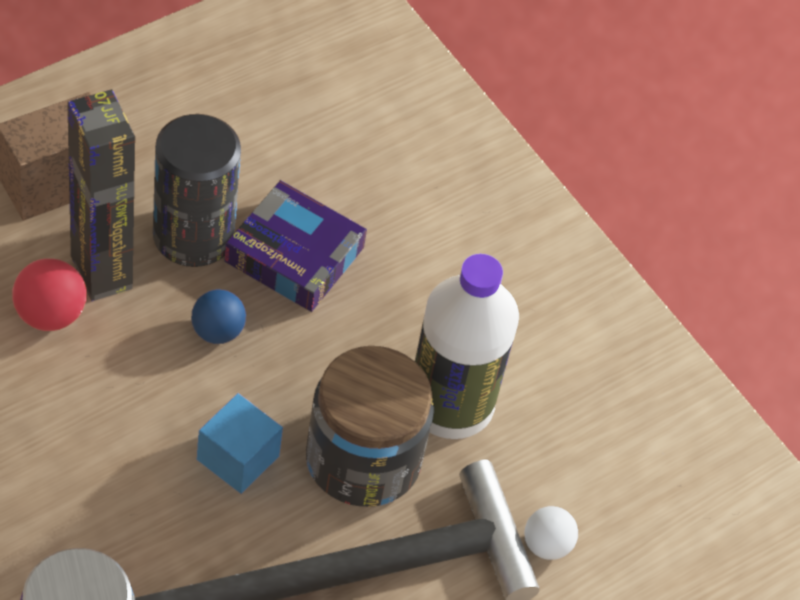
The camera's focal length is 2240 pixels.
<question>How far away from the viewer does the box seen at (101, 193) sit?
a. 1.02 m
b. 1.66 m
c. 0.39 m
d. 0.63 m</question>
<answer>b. 1.66 m</answer>
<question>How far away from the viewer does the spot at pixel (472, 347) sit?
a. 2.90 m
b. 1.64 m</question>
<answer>b. 1.64 m</answer>
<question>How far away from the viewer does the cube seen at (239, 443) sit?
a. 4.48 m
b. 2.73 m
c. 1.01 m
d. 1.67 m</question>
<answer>d. 1.67 m</answer>
